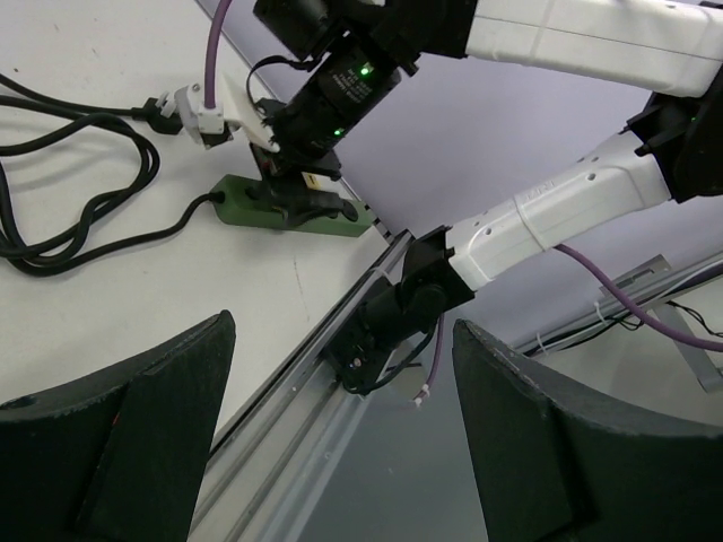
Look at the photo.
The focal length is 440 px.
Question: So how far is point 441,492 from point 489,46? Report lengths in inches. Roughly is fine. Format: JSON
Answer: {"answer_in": 17}

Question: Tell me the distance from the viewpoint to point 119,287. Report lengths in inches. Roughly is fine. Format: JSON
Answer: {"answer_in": 13}

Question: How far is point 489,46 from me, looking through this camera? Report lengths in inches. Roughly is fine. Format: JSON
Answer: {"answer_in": 13}

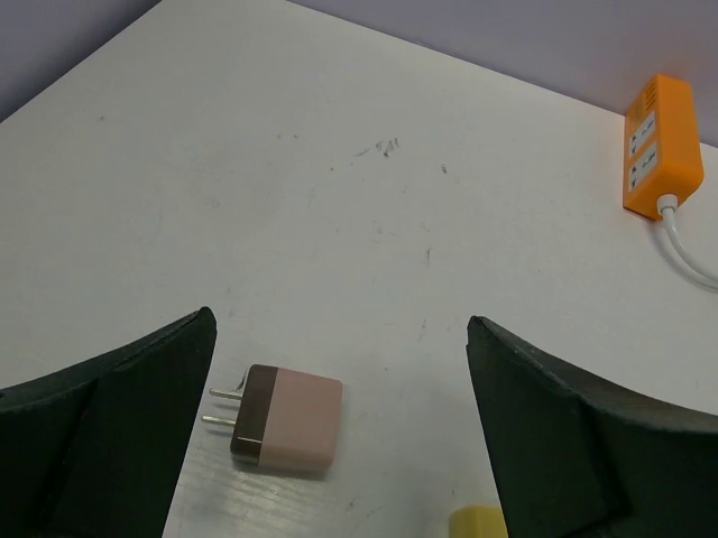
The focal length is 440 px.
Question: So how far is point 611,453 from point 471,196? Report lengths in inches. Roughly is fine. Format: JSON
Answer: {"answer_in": 11}

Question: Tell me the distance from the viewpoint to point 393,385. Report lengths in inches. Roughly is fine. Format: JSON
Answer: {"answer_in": 9}

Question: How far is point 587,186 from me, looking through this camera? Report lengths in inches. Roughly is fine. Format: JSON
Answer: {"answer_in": 15}

